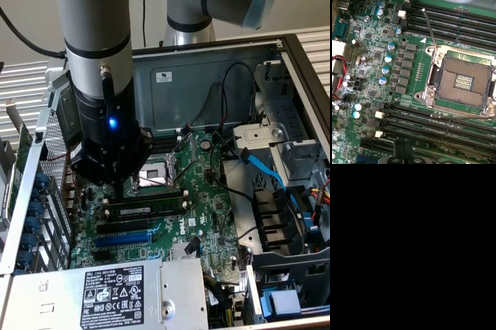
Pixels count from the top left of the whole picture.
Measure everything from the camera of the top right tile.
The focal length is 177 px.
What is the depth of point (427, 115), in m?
0.205
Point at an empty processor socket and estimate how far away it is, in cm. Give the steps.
Position in the image: (465, 82)
Edge pixels: (439, 76), (489, 88)
Size in the image = sqrt((489 - 439)^2 + (88 - 76)^2) = 51 px
Actual size: about 5.8 cm
Distance = focal length * actual size / size in the image = 177 * 5.8 / 51 = 20.1 cm
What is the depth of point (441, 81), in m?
0.206
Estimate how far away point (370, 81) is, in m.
0.213
